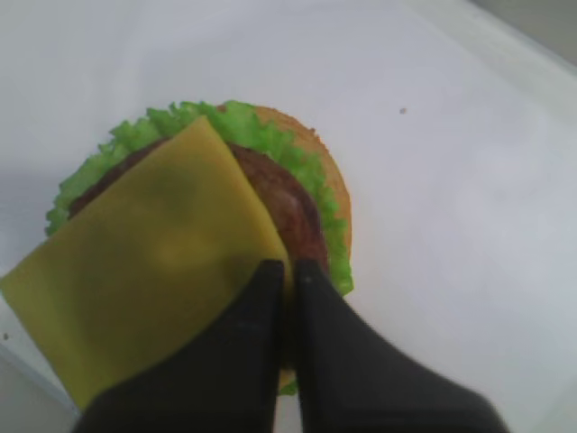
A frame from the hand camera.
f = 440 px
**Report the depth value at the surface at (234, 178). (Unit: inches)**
Estimated at 5.2 inches.

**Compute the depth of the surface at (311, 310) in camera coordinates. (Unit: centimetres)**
It's 8.9 centimetres away.

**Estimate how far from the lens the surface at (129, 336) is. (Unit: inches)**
It's 5.3 inches away.

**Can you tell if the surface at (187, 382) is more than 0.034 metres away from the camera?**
Yep.

